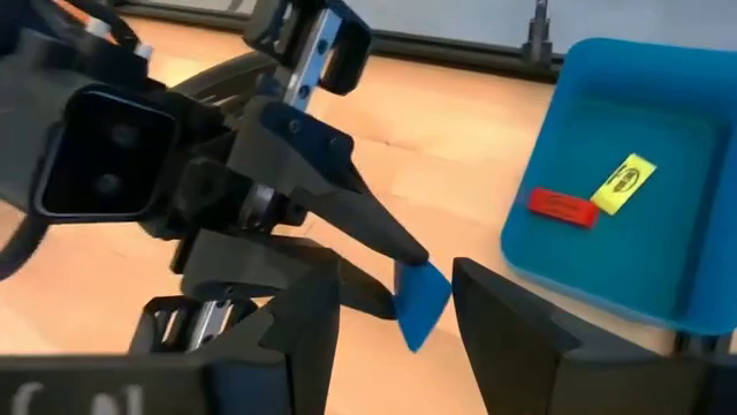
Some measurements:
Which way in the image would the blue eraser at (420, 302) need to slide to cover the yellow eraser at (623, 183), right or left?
right
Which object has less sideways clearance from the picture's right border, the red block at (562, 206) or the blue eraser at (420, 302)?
the red block
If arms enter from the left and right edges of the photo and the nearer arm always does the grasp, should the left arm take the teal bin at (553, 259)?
no
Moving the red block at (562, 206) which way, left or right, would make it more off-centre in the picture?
right
